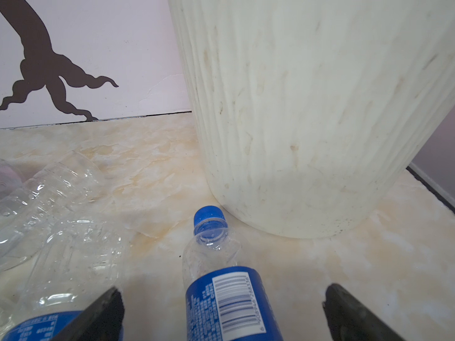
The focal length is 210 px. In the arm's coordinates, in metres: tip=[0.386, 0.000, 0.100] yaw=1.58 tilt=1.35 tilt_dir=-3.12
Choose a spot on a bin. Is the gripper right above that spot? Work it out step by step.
Bin: pixel (304, 113)
Where the gripper would land: (229, 328)
Offset right in the picture ≈ 0.050 m
Offset up in the picture ≈ 0.078 m
Picture right, in the arm's axes = (cos(yaw), sin(yaw)) = (cos(1.58), sin(1.58)) = (-0.009, 1.000)
Picture up, in the arm's axes = (-sin(yaw), cos(yaw)) = (-1.000, -0.009)
Move = offset right * picture right + offset up * picture up = 0.050 * (-0.009, 1.000) + 0.078 * (-1.000, -0.009) = (-0.078, 0.049) m
New position = tip + move = (0.386, 0.000) + (-0.078, 0.049) = (0.308, 0.049) m
Distance to move = sqrt((-0.078)^2 + 0.049^2) = 0.092 m
Lined up (within 0.02 m)? 0.092 >= 0.02, so no
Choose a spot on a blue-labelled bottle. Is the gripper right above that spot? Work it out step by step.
Blue-labelled bottle: pixel (233, 310)
Where the gripper would land: (229, 328)
Offset right in the picture ≈ 0.003 m
Offset up in the picture ≈ 0.008 m
Picture right, in the arm's axes = (cos(yaw), sin(yaw)) = (cos(1.58), sin(1.58)) = (-0.009, 1.000)
Picture up, in the arm's axes = (-sin(yaw), cos(yaw)) = (-1.000, -0.009)
Move = offset right * picture right + offset up * picture up = 0.003 * (-0.009, 1.000) + 0.008 * (-1.000, -0.009) = (-0.008, 0.003) m
New position = tip + move = (0.386, 0.000) + (-0.008, 0.003) = (0.378, 0.003) m
Distance to move = sqrt((-0.008)^2 + 0.003^2) = 0.009 m
Lined up (within 0.02 m)? 0.009 < 0.02, so yes
